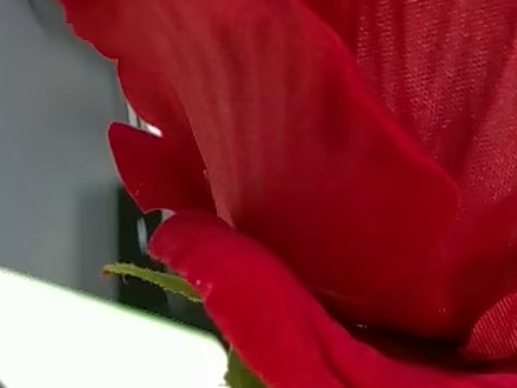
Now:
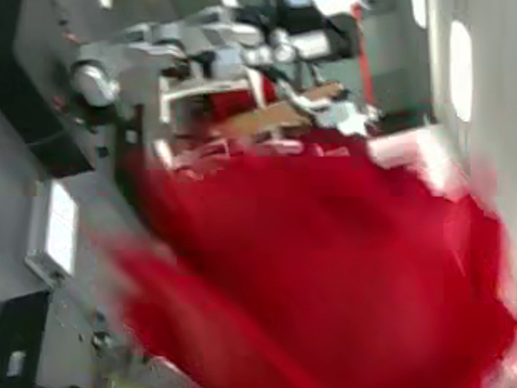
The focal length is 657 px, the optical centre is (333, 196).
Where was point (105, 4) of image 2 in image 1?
out of view
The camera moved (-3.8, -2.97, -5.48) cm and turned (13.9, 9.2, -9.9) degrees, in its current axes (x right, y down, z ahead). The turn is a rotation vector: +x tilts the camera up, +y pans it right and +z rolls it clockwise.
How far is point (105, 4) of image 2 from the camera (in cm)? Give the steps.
Same point in image 1: out of view, so can't triangulate
Depth by eye: about 427.5 cm
